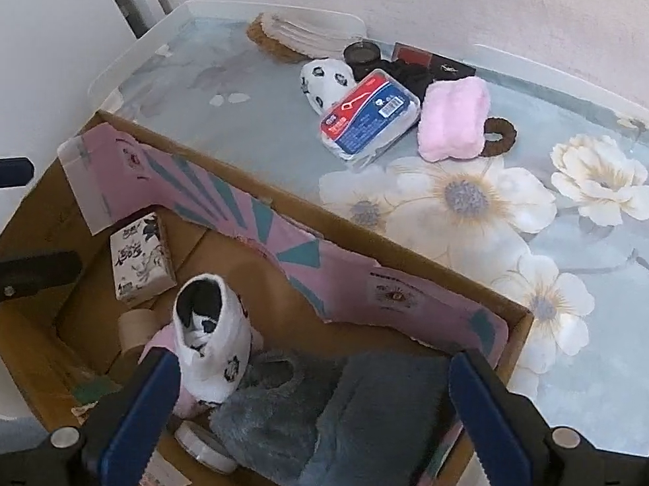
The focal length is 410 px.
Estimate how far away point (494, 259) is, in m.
0.247
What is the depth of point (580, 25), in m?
0.232
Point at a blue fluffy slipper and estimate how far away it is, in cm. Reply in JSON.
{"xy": [351, 421], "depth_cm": 17.9}
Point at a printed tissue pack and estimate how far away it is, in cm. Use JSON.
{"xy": [143, 260], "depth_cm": 27.5}
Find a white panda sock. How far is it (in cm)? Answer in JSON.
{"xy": [212, 342], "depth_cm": 19.1}
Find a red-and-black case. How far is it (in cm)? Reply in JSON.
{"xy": [434, 62], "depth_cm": 32.9}
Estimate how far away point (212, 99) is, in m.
0.383
